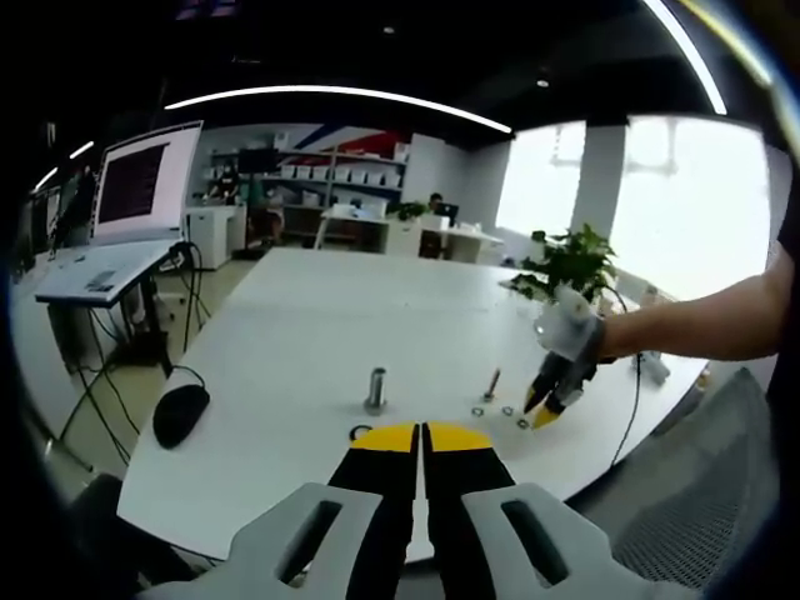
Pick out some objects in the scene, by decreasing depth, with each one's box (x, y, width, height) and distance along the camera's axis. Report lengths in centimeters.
1. computer monitor: [435, 202, 24, 24], 376.4 cm
2. white standing desk: [314, 210, 190, 55], 360.8 cm
3. green potted plant: [388, 201, 41, 21], 343.4 cm
4. white cabinet: [382, 220, 40, 38], 309.6 cm
5. computer monitor: [238, 149, 40, 25], 297.4 cm
6. green potted plant: [509, 225, 107, 77], 86.9 cm
7. white standing desk: [118, 249, 587, 310], 45.8 cm
8. silver metal bolt: [364, 368, 22, 48], 34.6 cm

